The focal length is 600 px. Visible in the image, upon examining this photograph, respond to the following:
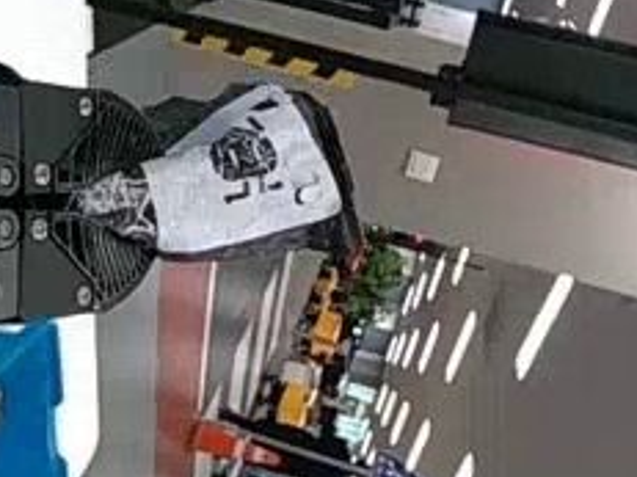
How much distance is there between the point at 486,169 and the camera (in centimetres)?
246.2

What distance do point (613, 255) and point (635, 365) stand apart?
1.157 m

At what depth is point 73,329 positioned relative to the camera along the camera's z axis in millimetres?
714

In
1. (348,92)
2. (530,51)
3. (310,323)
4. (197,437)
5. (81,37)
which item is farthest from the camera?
(310,323)

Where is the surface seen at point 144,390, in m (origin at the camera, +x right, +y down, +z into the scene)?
(-0.996, 0.871, 3.544)

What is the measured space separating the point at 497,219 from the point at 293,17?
1.296m

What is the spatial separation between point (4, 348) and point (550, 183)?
2.322 metres

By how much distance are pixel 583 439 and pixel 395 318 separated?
567.1 cm

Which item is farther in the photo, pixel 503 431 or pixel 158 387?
pixel 503 431

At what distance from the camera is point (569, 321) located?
4.405m

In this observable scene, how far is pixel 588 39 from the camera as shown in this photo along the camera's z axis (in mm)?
1537

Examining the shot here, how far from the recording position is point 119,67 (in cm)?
216.1

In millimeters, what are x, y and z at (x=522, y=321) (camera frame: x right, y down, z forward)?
(1883, 758, 5465)

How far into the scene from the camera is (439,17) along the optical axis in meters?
11.278

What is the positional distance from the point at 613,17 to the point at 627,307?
310.2cm

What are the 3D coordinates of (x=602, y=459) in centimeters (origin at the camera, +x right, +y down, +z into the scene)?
(161.7, 125.4, 338.3)

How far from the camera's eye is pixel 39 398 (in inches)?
21.77

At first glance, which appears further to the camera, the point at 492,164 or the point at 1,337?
the point at 492,164

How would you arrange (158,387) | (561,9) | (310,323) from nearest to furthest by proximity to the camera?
1. (158,387)
2. (561,9)
3. (310,323)

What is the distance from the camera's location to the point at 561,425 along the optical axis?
4.020 metres

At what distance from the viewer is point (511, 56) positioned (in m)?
1.558

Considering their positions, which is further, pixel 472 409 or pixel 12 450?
pixel 472 409

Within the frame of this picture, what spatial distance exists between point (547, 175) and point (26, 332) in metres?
2.284
